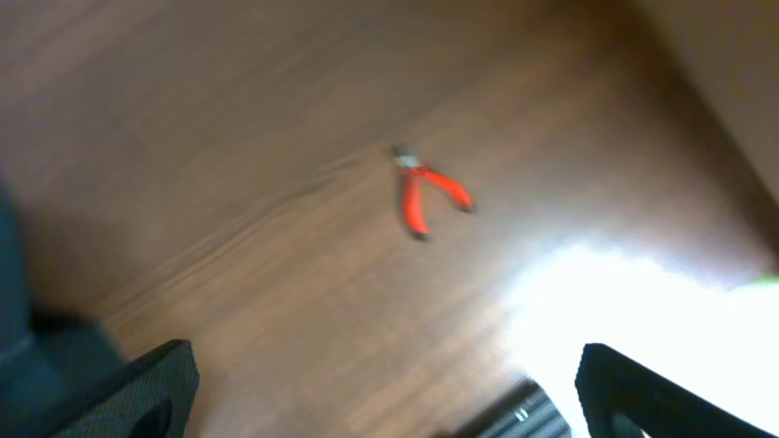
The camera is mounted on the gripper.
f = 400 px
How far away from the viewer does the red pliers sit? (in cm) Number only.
44.8

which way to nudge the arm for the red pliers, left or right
right

